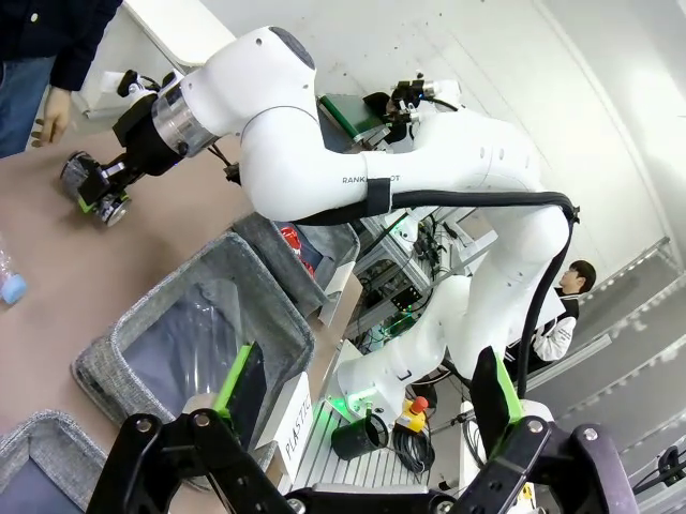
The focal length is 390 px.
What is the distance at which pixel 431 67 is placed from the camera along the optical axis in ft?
9.134

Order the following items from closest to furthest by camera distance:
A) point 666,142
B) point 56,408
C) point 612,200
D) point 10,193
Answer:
point 56,408 → point 10,193 → point 666,142 → point 612,200

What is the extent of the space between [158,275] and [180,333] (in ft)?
0.317

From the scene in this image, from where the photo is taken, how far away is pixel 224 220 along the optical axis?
0.725m

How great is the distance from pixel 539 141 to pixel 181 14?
2.717 metres

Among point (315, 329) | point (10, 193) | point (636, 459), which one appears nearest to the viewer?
point (10, 193)

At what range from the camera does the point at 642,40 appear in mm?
1938

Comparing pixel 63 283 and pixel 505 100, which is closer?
pixel 63 283

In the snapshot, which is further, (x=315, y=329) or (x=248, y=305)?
(x=315, y=329)

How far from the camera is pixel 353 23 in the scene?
277.1 centimetres

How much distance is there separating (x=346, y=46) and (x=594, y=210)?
250.8 centimetres

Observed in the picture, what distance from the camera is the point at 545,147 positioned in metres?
2.763

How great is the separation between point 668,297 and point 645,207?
802 millimetres

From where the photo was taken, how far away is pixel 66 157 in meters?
0.485

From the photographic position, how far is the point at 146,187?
1.968 ft

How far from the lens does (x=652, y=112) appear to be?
2186 millimetres

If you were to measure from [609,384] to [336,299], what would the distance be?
2.764 m

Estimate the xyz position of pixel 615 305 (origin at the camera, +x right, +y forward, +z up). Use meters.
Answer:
(2.385, 2.801, -0.376)

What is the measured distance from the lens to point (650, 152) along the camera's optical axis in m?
2.354

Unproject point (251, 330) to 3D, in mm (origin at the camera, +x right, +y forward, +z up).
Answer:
(-142, 589, -105)

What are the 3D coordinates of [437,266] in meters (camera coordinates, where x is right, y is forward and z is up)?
(0.556, 2.232, -0.020)

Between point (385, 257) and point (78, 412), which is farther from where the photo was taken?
point (385, 257)

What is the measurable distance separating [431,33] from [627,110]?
1695 mm
